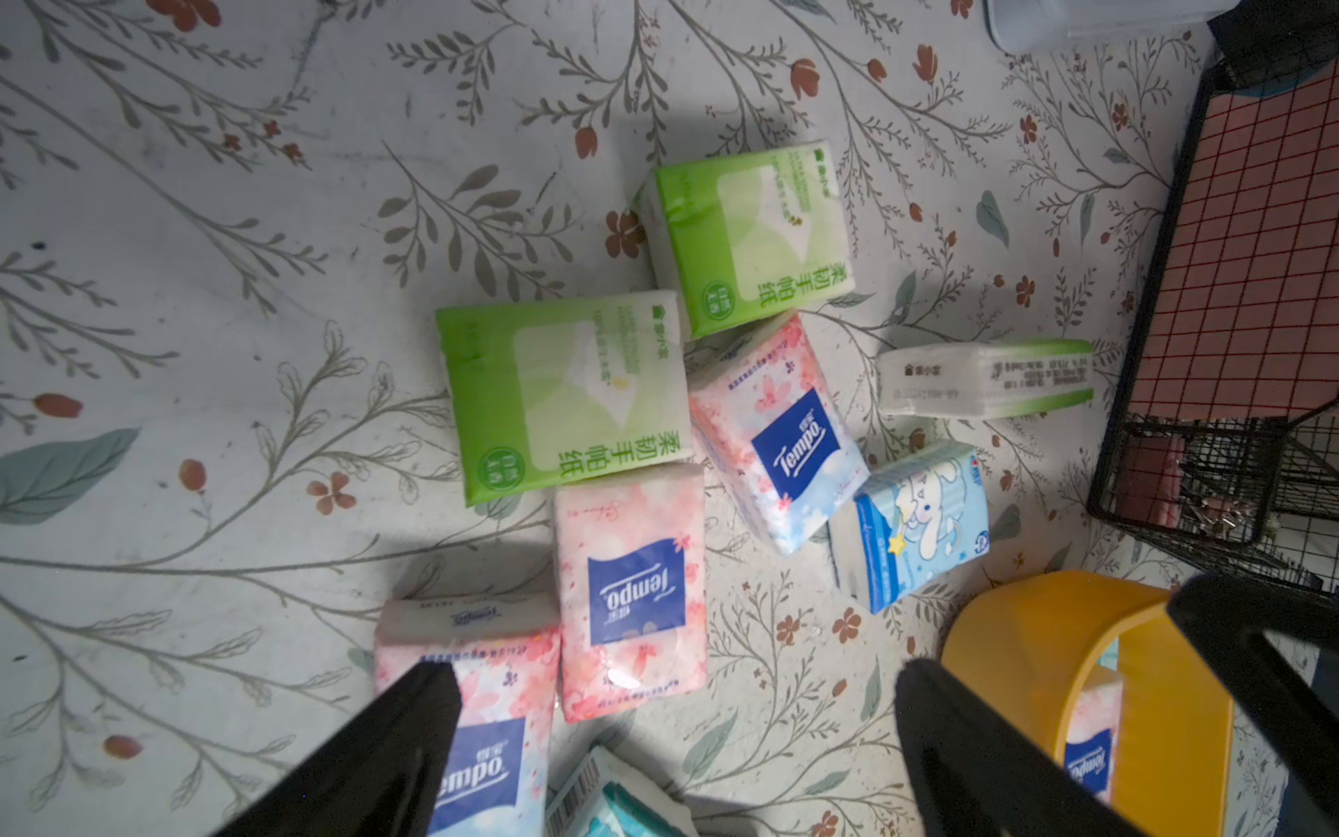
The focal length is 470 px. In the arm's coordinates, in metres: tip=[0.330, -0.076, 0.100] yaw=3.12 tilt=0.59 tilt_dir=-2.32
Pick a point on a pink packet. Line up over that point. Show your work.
Pink packet: at (628, 590)
Spot straight below the gripper: (594, 583)
Gap right in the image ≈ 0.011 m
Gap up in the image ≈ -0.004 m
Image right, in the arm's axes = (cos(yaw), sin(yaw)) = (cos(3.12), sin(3.12)) = (-1.000, 0.022)
Image up, in the arm's axes = (-sin(yaw), cos(yaw)) = (-0.022, -1.000)
Move = gap right * image right + gap up * image up = 0.011 * (-1.000, 0.022) + (-0.004) * (-0.022, -1.000) = (-0.011, 0.004) m
New position = tip + move = (0.330, -0.076) + (-0.011, 0.004) = (0.319, -0.072) m
Distance to move = sqrt((-0.011)^2 + 0.004^2) = 0.012 m
Already lined up (within 0.02 m)? 0.012 < 0.02, so yes
